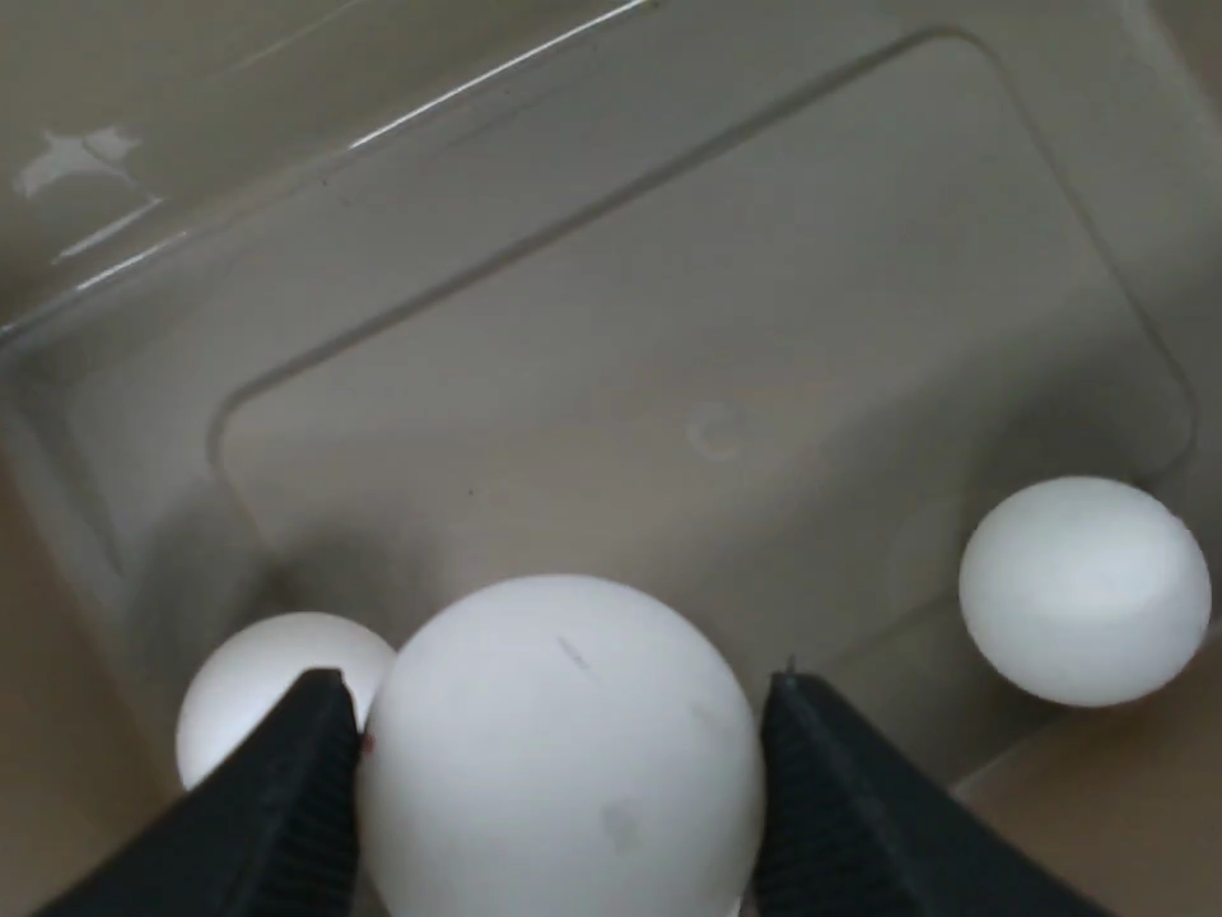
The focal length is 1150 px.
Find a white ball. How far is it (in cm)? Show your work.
Location: (1086, 603)
Endpoints: (1085, 478), (1085, 706)
Span in pixels = 706 - 478 = 228 px
Actual span ≈ 3.9 cm
Depth = focal length × actual span / span in pixels = 1150 × 3.9 / 228 = 19.7 cm
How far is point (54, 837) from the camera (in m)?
0.176
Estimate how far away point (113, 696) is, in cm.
20.7
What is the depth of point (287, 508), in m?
0.213
